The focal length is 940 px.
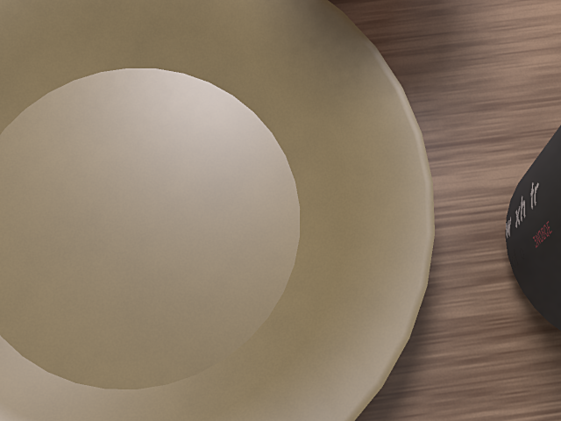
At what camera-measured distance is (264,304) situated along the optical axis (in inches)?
13.00

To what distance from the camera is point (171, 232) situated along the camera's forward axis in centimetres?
33.8

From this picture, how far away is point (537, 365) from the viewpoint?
0.33 metres

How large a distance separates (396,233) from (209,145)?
78 millimetres

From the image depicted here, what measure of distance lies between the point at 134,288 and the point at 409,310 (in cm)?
9.7

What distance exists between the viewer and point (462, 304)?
13.17 inches

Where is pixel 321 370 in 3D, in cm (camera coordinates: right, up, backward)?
(1.4, -5.3, -31.2)

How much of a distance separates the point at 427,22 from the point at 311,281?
116 millimetres

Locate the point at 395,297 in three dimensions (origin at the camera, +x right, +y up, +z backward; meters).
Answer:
(0.039, -0.029, -0.314)

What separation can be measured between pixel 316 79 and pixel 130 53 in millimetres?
72

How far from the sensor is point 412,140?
0.33 m

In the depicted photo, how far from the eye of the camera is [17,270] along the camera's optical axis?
33.3 centimetres

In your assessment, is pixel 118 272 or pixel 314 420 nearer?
pixel 314 420

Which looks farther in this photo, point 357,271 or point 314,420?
point 357,271

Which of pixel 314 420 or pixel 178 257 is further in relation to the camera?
pixel 178 257

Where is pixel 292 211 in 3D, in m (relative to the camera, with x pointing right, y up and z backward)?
(0.004, 0.000, -0.341)

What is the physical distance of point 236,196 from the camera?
0.34 metres

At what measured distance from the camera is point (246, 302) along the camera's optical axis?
33.0 cm

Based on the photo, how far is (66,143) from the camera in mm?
348

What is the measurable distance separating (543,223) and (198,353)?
4.86 inches

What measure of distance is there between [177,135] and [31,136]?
0.179 feet
